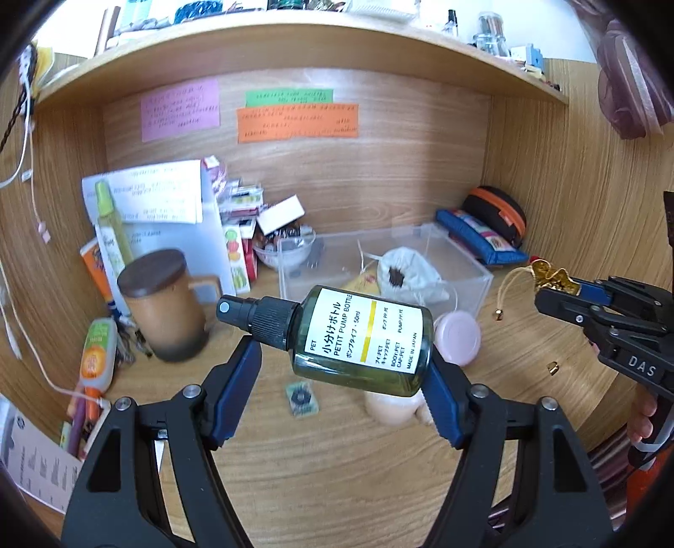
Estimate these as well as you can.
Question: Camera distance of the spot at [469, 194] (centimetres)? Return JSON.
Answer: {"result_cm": 50.8}

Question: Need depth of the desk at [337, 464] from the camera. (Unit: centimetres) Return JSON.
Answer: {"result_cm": 17.9}

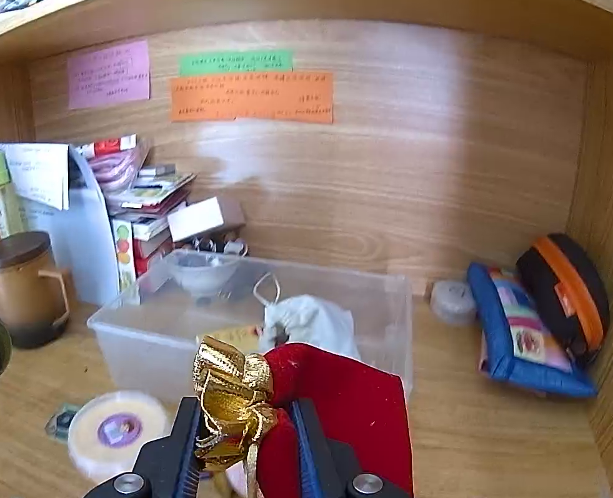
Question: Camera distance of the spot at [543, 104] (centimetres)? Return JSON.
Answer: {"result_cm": 38.1}

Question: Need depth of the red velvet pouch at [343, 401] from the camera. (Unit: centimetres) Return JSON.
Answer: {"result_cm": 12.6}

